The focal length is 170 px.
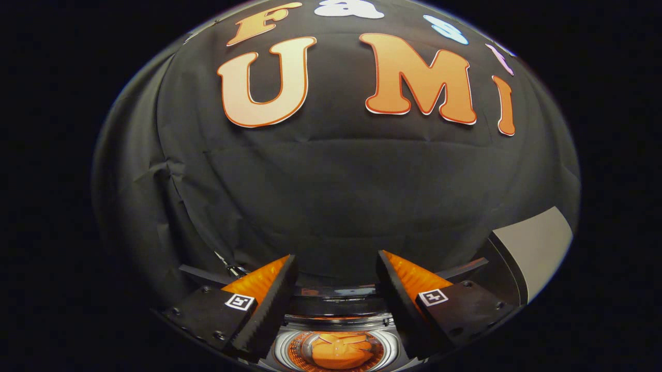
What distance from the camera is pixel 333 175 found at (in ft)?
1.65

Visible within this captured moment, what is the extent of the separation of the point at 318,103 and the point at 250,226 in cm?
61.3

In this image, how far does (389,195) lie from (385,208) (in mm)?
59

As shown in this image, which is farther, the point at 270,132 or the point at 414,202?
the point at 414,202

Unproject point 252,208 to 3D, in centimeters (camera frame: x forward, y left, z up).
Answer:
(60.6, 32.8, -7.1)

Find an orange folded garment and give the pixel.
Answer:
[341, 352]

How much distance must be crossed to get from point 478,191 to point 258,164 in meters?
0.81

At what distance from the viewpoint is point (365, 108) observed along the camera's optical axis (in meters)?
0.39

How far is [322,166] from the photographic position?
489 mm

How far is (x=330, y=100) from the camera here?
0.38 m

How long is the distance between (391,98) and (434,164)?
0.26 m

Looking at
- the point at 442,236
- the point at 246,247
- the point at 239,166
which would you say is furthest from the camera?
the point at 246,247

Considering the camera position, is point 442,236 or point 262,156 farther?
point 442,236

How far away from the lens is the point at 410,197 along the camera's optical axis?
0.52 metres

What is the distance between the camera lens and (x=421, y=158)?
45.0 cm

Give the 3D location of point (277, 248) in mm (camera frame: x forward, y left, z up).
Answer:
(709, 268, -293)

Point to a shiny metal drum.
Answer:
(282,351)

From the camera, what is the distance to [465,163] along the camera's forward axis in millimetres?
438

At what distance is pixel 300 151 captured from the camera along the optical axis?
470 mm
